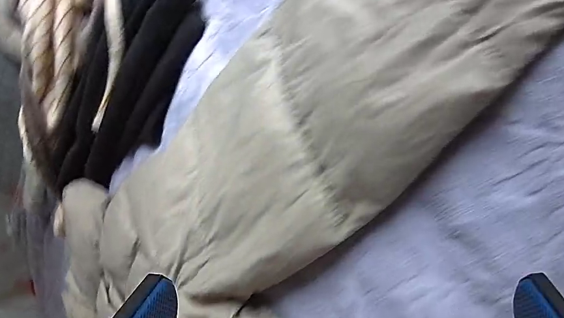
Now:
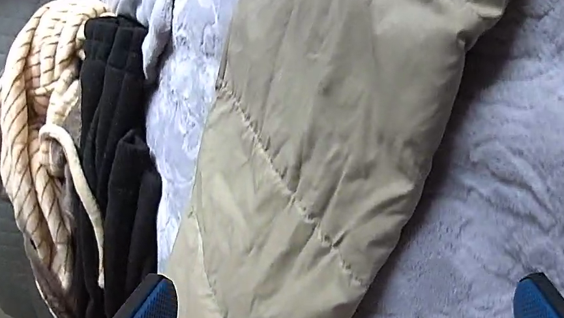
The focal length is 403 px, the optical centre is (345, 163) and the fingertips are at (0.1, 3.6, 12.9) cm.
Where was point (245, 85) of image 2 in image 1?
out of view
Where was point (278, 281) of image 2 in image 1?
[409, 67]
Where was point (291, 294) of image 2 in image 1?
[426, 78]
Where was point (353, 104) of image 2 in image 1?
out of view
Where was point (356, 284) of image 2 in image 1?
[499, 73]
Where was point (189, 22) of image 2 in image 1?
out of view
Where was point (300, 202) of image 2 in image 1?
[452, 1]
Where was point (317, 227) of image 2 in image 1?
[466, 23]
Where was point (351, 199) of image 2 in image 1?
[513, 1]
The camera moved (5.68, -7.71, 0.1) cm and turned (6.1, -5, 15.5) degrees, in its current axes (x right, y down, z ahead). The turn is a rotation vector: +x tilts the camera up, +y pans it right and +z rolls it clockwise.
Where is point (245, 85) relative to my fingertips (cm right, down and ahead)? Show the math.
Same point in image 1: out of view, so can't triangulate
Depth by eye ~ 19.0 cm
Right of the camera ~ -4.9 cm
Down from the camera ~ -3.8 cm
Offset = (right, down, depth) - fingertips = (-4.9, -3.8, 19.0) - (0.1, 3.6, 12.9) = (-5.0, -7.4, 6.1) cm
Would closing now pinch that exact spot? no
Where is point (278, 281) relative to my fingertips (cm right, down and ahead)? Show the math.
Same point in image 1: (409, 67)
Lens distortion: small
With the camera's turn undone = (409, 67) rotated by (-6.1, 5, -15.5) degrees = (421, 92)
Shift in y = 92 - 281 = -189 px
Pixels from centre = 92 - 163 = -71 px
Depth = (focal length * move down - pixels from centre * move ahead) / shift = (403 * (-7.71) - (-71) * 0.1) / (-189) = (-3107.13 - (-7.1)) / (-189) = -3100.03 / (-189) = 16.4 cm
Right of the camera ~ -2.9 cm
Down from the camera ~ 5.0 cm
Offset = (right, down, depth) - fingertips = (-2.9, 5.0, 16.4) - (0.1, 3.6, 12.9) = (-3.0, 1.4, 3.5) cm
Would closing now pinch that exact spot? no
